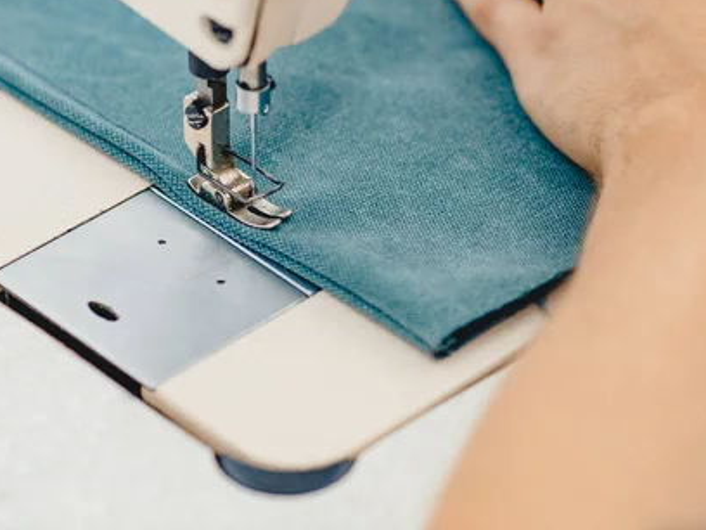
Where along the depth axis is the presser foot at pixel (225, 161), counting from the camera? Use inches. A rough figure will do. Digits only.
18
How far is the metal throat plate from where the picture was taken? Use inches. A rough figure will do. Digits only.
17
